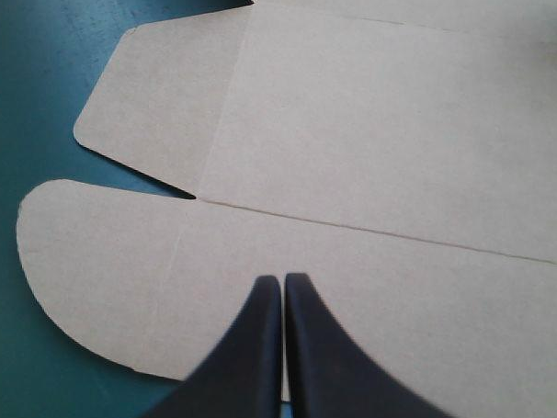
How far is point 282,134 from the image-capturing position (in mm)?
304

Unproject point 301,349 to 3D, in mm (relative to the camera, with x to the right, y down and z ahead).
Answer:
(4, 25, 82)

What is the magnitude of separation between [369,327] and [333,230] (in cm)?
5.9

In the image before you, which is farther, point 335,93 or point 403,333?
point 335,93

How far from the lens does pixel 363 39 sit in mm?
353

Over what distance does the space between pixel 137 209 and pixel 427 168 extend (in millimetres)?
185

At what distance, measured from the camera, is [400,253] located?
0.870 feet

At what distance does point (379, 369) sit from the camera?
2.98 inches

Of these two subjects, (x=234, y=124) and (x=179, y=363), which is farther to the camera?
(x=234, y=124)

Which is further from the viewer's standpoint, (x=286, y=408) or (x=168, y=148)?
(x=168, y=148)

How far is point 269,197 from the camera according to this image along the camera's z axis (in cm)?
28.0

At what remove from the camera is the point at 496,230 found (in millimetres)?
274

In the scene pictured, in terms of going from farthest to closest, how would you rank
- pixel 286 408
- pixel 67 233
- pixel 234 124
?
pixel 234 124, pixel 67 233, pixel 286 408

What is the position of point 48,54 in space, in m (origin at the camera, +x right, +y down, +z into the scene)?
(-0.169, -0.114, 0.332)

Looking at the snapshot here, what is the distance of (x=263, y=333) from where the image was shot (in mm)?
88

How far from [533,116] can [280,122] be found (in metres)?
0.178

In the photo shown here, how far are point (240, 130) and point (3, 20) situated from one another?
0.213 m

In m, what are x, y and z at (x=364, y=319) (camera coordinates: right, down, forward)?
(0.046, 0.059, 0.245)

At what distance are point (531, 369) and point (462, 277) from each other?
0.178 ft

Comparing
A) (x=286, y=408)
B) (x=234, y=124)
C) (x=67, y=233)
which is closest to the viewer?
(x=286, y=408)

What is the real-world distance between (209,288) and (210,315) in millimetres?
15

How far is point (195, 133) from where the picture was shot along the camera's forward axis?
302 millimetres

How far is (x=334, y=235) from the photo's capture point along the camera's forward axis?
269mm
